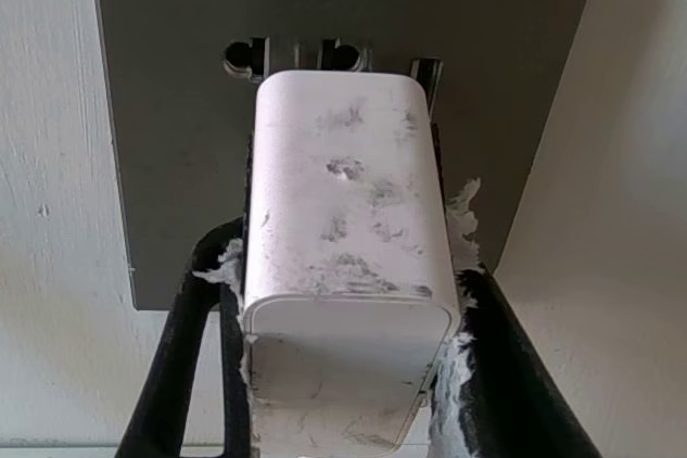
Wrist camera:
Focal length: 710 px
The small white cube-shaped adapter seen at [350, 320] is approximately 2.9 cm in width.
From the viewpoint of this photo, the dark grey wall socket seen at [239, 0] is 12.5 cm away.
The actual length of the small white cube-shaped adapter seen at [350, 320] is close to 6.6 cm.
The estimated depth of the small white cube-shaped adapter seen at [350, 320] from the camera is 9.9 cm.
